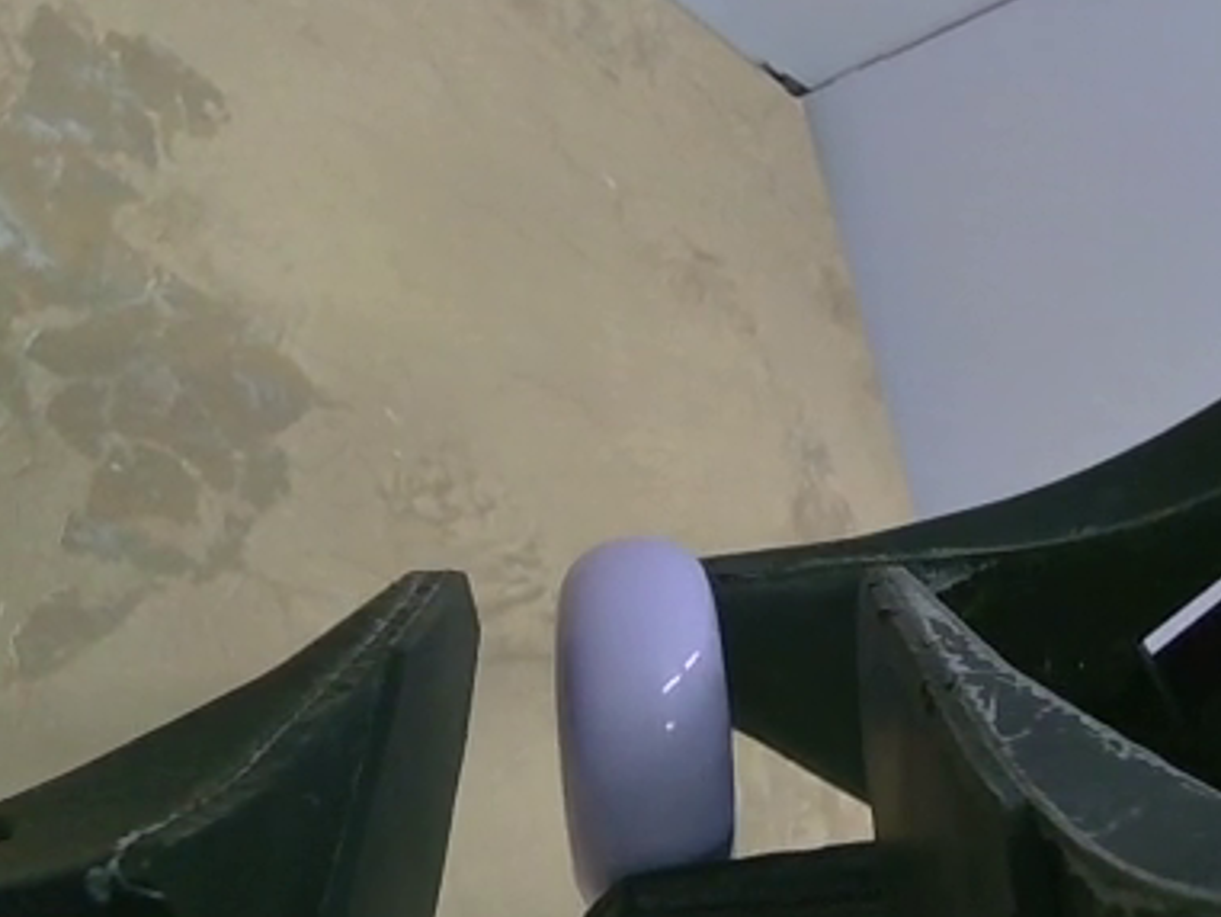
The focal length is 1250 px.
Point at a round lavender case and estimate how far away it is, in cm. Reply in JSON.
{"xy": [648, 767], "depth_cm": 14.0}
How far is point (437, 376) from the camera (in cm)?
39.6
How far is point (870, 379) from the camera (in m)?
0.776
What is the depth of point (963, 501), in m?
0.777
